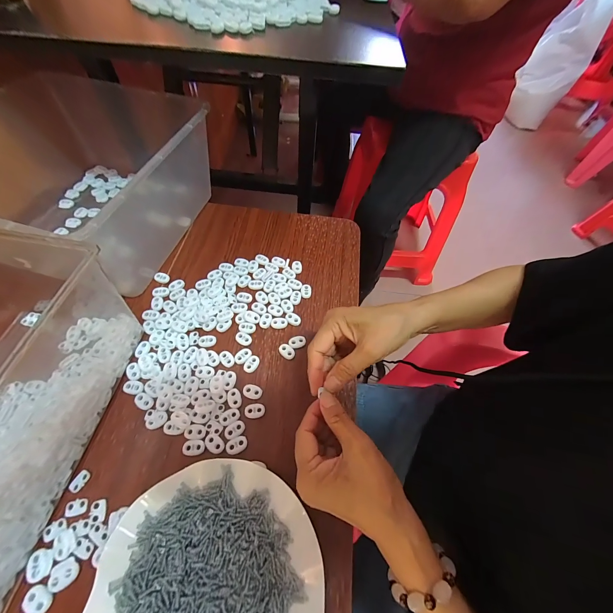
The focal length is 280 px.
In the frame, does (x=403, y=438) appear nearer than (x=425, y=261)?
Yes

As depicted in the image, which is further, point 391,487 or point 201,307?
point 201,307

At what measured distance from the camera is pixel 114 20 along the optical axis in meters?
0.505

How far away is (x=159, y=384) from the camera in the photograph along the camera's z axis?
0.322 meters

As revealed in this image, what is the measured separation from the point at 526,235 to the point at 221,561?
1921 mm

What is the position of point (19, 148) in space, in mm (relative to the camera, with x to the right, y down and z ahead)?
(-470, -258, 454)

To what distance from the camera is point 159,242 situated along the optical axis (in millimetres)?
446

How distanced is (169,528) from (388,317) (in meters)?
0.279

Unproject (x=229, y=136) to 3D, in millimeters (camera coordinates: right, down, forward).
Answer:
(-358, -789, 1285)

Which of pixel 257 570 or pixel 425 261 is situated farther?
pixel 425 261

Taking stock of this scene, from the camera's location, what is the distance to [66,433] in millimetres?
261

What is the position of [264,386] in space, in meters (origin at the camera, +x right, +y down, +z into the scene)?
(-0.050, 0.097, 0.335)

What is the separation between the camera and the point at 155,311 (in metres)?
0.377

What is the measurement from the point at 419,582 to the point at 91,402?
330 mm

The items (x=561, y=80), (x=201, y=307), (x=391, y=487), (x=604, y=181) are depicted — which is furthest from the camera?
(x=561, y=80)

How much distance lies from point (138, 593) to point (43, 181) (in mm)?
634

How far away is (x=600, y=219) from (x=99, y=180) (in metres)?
1.778

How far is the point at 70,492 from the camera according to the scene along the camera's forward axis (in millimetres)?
273

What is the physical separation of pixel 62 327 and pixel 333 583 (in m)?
0.420

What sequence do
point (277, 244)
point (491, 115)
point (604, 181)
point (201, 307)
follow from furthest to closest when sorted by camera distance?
point (604, 181) → point (491, 115) → point (277, 244) → point (201, 307)

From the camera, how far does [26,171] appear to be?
483mm

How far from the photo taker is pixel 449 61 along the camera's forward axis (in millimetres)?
568

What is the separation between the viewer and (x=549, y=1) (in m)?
0.479
